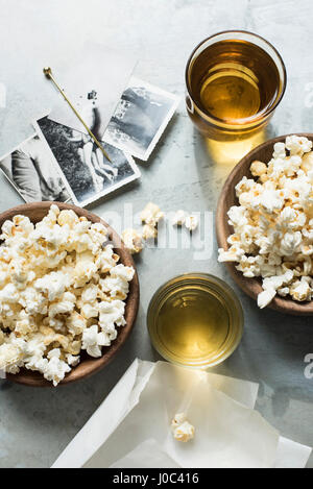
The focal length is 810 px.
**Question:** The length of the black and white photograph at [87, 163] is what, in inches? Answer in JSON.
**Answer:** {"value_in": 3.7}

**Question:** Estimate the glass of beer at [234, 84]'s real width, not how big it looks in the image. Report lengths in inches. Answer in JSON.
**Answer:** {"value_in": 3.3}

**Question:** Give the 3D distance separating the popcorn piece at [182, 428] and the black and white photograph at [87, 163]. Report lengths in inches. Answer in JSON.
**Answer:** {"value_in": 9.7}

**Question:** how far away is the popcorn piece at [182, 428] from the camera in this shot
Report lengths in inches. Answer in JSON.
**Answer:** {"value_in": 26.8}

**Question:** What size is the gold hair pin along its longest edge, in inches? Answer in JSON.
**Answer:** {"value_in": 4.1}

